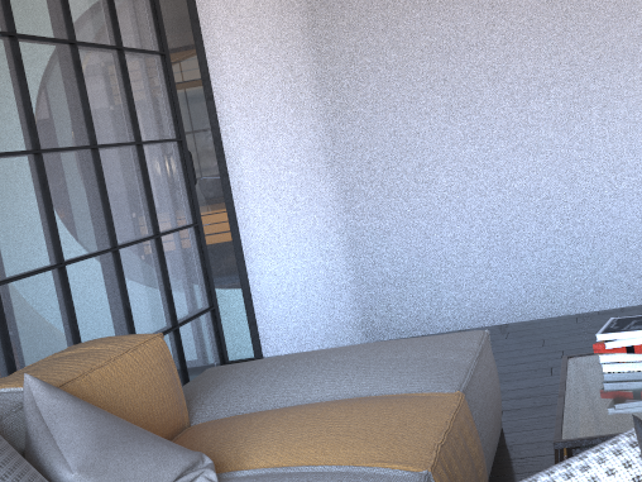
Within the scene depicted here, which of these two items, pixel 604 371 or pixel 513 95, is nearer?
pixel 604 371

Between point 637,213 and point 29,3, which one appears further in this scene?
point 637,213

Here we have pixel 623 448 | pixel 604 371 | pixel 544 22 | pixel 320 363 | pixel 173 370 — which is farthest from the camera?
pixel 544 22

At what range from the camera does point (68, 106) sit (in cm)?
398

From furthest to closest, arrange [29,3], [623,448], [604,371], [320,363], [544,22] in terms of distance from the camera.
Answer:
[544,22], [29,3], [320,363], [604,371], [623,448]

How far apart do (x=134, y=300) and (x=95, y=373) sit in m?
1.59

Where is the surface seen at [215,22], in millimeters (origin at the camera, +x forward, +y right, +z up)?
(5918, -545, 1136)

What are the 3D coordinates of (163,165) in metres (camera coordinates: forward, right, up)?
(4.74, -0.65, 0.32)

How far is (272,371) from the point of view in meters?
3.41

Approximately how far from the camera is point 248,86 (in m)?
5.92

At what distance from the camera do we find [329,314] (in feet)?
19.6

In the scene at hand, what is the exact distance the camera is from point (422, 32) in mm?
5673

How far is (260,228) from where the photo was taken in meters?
5.99

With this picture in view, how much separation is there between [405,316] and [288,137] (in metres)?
1.12

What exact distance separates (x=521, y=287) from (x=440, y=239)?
484mm

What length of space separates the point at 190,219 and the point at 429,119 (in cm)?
146

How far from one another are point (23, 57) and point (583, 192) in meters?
2.96

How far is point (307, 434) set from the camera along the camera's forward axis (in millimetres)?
2513

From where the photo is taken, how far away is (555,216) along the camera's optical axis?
5.62 metres

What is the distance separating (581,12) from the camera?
5479 mm

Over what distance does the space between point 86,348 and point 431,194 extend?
3.13 m

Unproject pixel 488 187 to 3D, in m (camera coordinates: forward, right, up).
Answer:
(5.69, 0.85, 0.27)

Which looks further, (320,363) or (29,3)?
(29,3)
